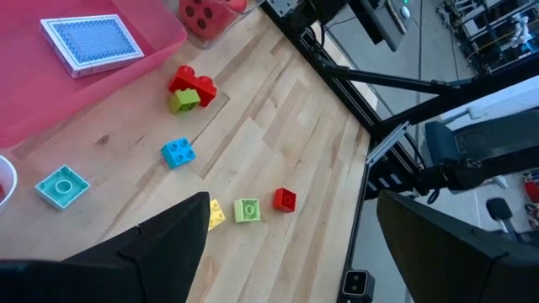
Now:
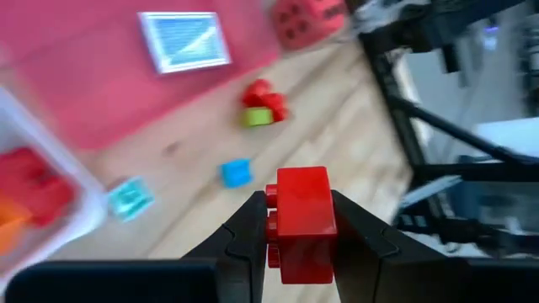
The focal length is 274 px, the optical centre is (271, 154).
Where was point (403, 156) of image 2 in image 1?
[354, 121]
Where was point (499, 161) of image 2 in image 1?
[436, 95]
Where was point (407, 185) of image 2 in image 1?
[367, 147]
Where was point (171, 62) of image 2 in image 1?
[81, 60]
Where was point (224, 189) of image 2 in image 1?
[169, 171]
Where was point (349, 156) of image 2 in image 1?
[297, 127]
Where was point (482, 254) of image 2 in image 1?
[455, 193]
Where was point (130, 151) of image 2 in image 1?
[58, 148]
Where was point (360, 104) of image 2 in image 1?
[296, 79]
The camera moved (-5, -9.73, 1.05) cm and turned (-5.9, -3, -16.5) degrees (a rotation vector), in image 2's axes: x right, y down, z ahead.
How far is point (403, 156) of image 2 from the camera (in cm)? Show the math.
In image 1: (354, 121)
Lens distortion: small
Without the rotation = (354, 121) rotated by (5.9, 3, 16.5) degrees = (381, 119)
Parallax in y = 119 − 156 = -37 px
Pixels from centre = 119 − 154 = -35 px
Depth = (focal length × move down − pixels from centre × move ahead) / parallax = (274 × (-9.73) − (-35) × 1.05) / (-37) = (-2666.02 − (-36.75)) / (-37) = -2629.27 / (-37) = 71.1 cm
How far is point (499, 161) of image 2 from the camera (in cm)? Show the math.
In image 1: (436, 95)
Lens distortion: small
Without the rotation = (436, 95) rotated by (5.9, 3, 16.5) degrees = (474, 117)
Parallax in y = 117 − 161 = -44 px
Pixels from centre = 117 − 154 = -37 px
Depth = (focal length × move down − pixels from centre × move ahead) / parallax = (274 × (-9.73) − (-37) × 1.05) / (-44) = (-2666.02 − (-38.85)) / (-44) = -2627.17 / (-44) = 59.7 cm
